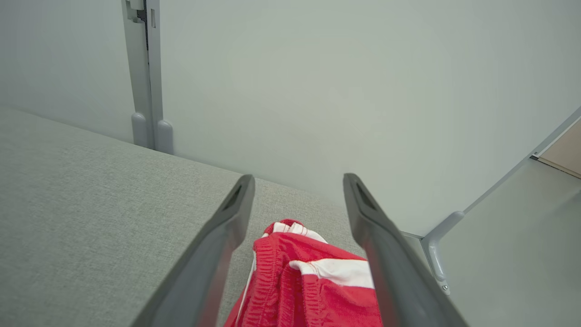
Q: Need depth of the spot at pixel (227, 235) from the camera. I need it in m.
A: 0.079 meters
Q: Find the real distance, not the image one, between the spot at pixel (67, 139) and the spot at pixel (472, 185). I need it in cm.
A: 96.3 centimeters
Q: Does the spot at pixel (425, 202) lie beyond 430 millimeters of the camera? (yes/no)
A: yes
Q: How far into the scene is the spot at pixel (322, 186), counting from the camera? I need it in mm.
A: 719 millimeters
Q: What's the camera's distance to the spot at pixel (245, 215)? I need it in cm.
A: 9.3 centimeters
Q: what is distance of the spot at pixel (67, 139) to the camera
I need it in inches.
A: 12.3 inches
